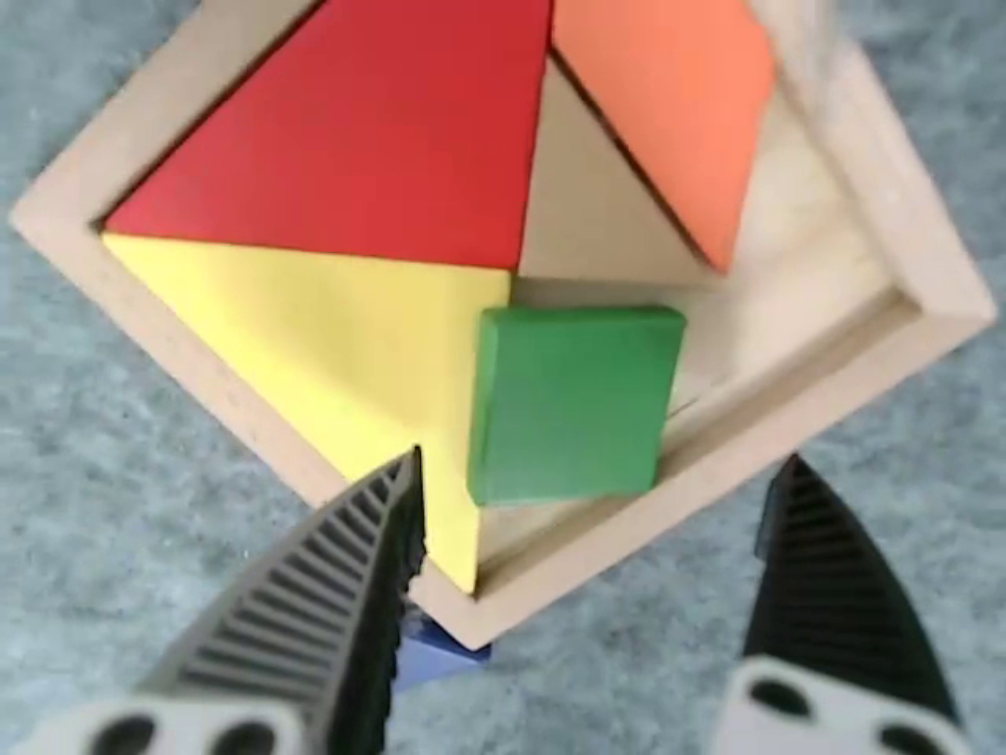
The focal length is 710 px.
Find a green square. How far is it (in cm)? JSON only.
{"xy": [574, 401], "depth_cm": 12.8}
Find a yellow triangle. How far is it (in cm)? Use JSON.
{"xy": [316, 338], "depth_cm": 12.8}
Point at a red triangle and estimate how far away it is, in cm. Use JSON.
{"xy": [379, 128], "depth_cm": 11.4}
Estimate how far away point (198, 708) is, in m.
0.072
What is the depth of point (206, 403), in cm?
13.3
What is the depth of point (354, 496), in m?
0.109
